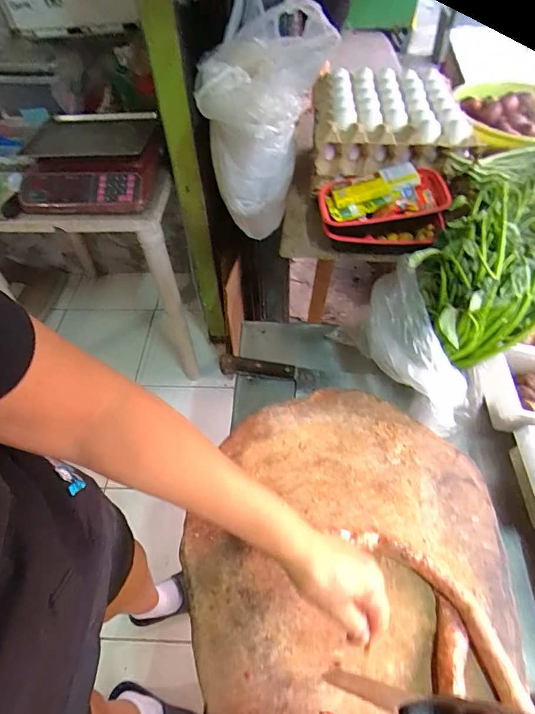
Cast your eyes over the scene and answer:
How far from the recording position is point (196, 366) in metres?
1.511

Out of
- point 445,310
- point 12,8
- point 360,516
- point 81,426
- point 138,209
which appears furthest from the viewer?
point 12,8

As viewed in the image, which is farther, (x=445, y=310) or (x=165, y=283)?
(x=165, y=283)

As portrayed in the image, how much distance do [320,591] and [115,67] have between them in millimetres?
1400

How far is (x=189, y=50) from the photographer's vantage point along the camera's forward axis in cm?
78.4

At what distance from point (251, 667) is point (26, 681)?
22.6cm

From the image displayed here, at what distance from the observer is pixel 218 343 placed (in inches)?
62.37

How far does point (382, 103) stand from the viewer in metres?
0.754

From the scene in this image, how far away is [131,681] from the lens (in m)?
0.980

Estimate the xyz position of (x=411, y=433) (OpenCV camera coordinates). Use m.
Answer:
(0.207, 0.110, 0.587)

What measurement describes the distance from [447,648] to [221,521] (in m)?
0.284

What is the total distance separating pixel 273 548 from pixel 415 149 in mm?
712

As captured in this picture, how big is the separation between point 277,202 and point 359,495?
607mm

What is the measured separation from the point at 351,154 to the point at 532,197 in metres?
0.309

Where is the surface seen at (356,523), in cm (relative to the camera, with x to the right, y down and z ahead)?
(11.2, 21.0, 51.5)

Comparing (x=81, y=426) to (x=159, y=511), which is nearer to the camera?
(x=81, y=426)

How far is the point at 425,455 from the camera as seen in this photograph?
1.857ft

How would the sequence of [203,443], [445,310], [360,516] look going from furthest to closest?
[445,310] → [360,516] → [203,443]

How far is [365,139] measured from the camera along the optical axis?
2.396 feet

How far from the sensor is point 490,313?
23.27 inches

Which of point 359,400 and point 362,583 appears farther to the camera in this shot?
point 359,400

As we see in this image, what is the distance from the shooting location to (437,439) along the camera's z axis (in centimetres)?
58.5

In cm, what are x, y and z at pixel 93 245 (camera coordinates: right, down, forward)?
(-73.8, -47.3, 173.3)
